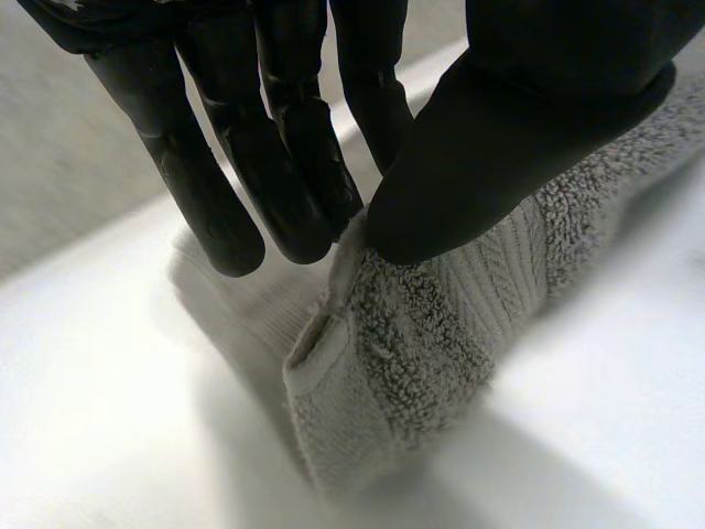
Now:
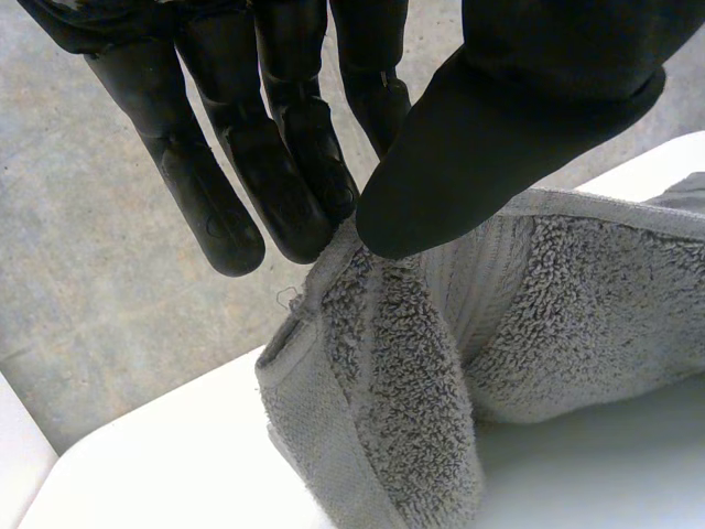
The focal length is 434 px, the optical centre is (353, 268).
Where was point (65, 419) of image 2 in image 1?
out of view
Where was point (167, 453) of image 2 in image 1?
out of view
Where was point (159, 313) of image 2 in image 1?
out of view
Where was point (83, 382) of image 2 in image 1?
out of view
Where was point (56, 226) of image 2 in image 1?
out of view
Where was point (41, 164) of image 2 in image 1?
out of view
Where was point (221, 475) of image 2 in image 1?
out of view
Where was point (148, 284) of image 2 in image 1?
out of view
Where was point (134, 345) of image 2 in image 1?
out of view
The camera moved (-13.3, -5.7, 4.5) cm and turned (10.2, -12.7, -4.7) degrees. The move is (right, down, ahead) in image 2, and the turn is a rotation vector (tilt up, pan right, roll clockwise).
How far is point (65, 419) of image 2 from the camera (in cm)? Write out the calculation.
Same point in image 1: out of view, so can't triangulate
Depth ≈ 57.5 cm
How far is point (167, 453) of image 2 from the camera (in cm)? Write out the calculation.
Same point in image 1: out of view, so can't triangulate
Depth ≈ 44.5 cm
